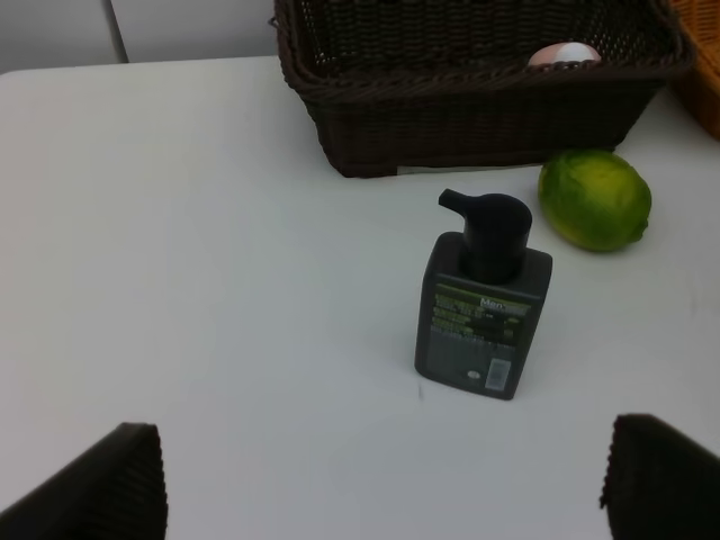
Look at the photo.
the green citrus camera distance: 461 mm
depth to the dark brown basket located at [473, 102]: 479 mm
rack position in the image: No rack in this image
the point at [662, 80] compared to the point at [92, 144], nearer: The point at [662, 80]
dark grey-green bottle visible: YES
